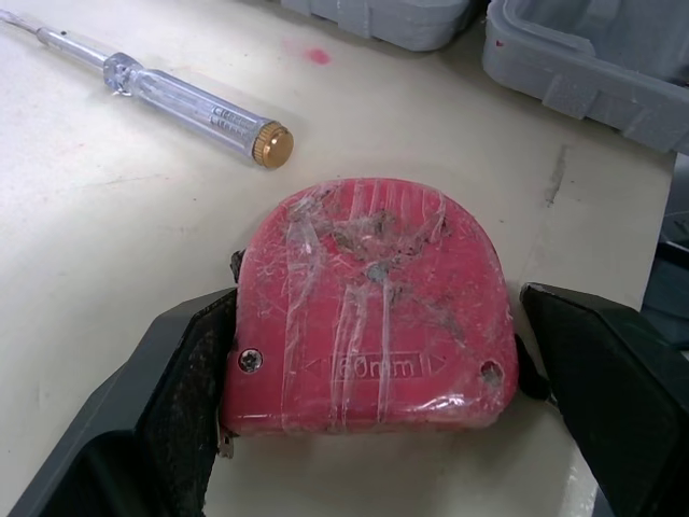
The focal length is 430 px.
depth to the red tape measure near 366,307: 3.2in
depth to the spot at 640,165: 5.0in
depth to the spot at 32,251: 4.2in
